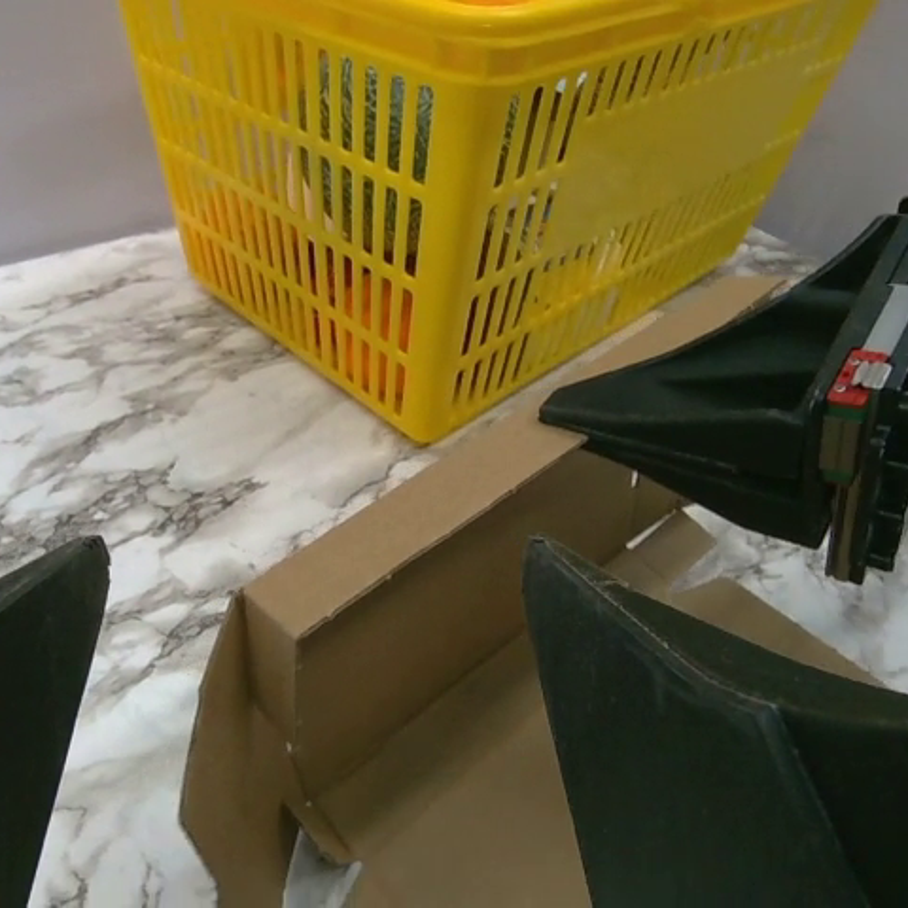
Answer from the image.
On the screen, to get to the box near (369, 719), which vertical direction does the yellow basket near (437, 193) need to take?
down
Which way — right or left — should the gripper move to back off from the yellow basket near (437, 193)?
left
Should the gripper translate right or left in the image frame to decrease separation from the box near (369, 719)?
right
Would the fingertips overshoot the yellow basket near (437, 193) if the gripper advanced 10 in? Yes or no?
yes
